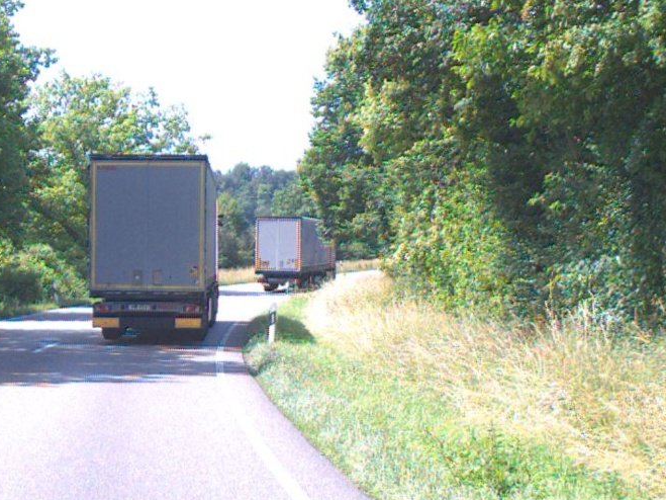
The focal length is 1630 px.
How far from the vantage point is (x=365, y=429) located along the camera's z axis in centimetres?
1531

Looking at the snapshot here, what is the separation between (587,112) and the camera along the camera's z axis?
21.7 m

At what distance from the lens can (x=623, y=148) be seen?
22.9m

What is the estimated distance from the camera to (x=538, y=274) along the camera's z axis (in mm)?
28063

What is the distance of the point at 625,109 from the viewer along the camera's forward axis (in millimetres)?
20572

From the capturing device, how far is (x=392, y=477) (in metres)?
12.1

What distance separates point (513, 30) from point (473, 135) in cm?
1166

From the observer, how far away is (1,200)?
5462 cm

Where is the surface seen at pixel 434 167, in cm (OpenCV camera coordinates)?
(234, -186, 3934)

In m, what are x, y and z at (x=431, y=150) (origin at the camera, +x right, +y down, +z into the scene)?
(2.35, -2.29, 40.41)

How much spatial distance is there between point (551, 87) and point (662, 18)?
3304 mm

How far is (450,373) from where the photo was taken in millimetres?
21287

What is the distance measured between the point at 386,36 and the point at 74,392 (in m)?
8.57

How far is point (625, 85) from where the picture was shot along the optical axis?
63.9 feet

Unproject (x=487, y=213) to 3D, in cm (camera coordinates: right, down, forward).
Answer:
(281, -64, 3074)

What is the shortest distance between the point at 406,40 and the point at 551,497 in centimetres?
1632
